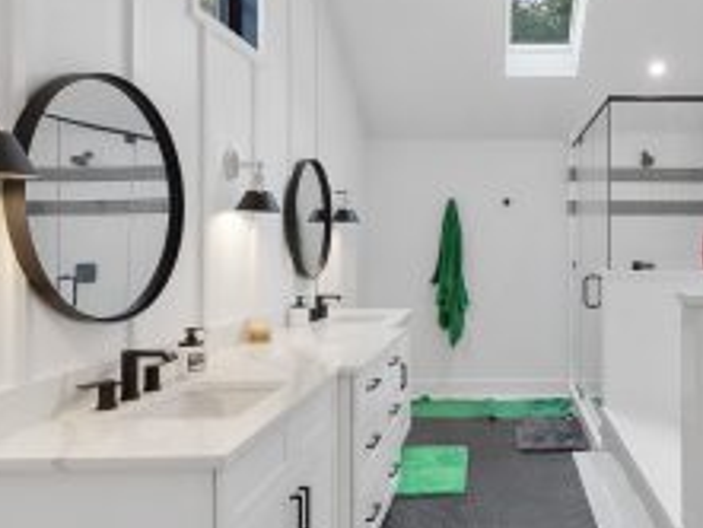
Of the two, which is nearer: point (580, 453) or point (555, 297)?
point (580, 453)

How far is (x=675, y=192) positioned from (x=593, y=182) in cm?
68

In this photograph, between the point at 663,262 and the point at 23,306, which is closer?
the point at 23,306

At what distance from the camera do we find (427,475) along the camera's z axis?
3710 millimetres

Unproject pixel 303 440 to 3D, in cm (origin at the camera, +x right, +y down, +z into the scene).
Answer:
(-11, 47, 211)

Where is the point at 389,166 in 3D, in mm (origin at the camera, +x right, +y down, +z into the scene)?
(310, -699, 5526)

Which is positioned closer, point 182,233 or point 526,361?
point 182,233

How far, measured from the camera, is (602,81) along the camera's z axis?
4.64 meters

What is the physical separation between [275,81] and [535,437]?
7.80ft

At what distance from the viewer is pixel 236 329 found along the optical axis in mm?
3019

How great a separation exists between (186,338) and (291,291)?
1.20 m

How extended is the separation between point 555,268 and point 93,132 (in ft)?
12.7

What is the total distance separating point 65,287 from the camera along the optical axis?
6.46ft

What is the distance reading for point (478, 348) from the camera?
17.9ft

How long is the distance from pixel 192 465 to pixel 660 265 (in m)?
3.88

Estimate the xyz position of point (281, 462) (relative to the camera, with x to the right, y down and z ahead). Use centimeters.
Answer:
(-15, 48, 192)

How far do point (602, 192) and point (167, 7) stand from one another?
2735mm

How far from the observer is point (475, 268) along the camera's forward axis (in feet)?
17.8

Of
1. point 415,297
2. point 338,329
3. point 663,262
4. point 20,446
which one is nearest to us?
point 20,446

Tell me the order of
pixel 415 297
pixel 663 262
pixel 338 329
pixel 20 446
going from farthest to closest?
pixel 415 297 > pixel 663 262 > pixel 338 329 > pixel 20 446

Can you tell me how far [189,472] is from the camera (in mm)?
1530

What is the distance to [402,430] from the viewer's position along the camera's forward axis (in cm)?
343

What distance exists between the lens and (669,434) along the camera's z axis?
9.48 feet
